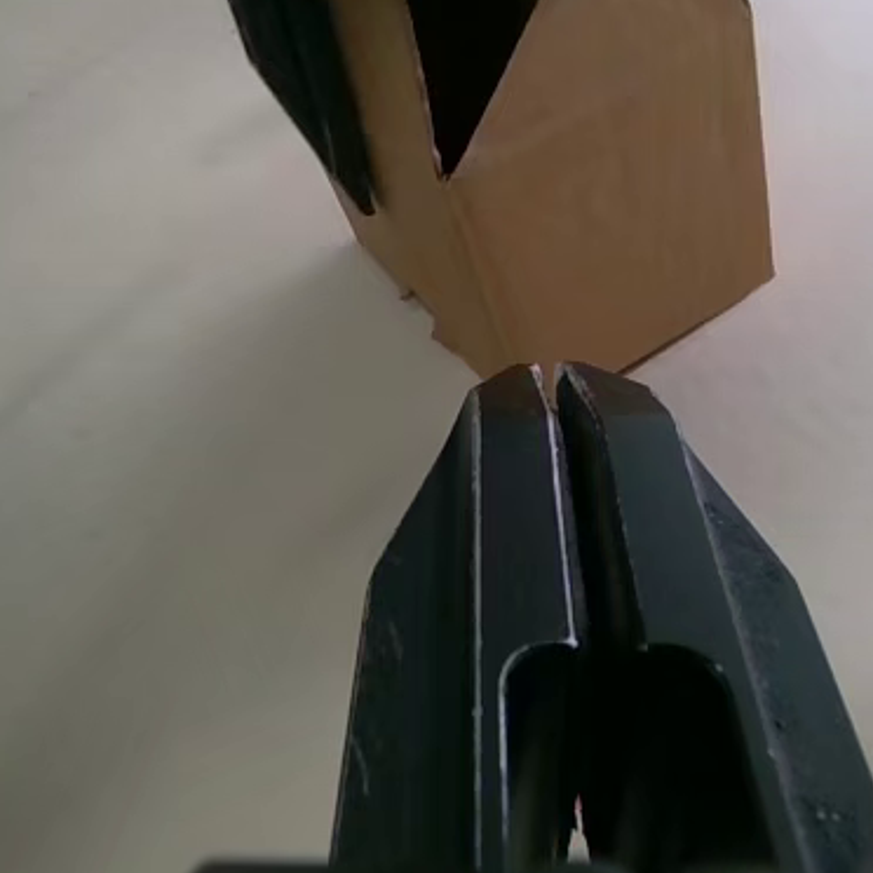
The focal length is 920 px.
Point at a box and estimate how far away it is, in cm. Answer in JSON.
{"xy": [550, 41], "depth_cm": 15.0}
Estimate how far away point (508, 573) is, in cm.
6.4
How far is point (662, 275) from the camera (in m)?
0.196
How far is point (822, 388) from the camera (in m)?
0.198
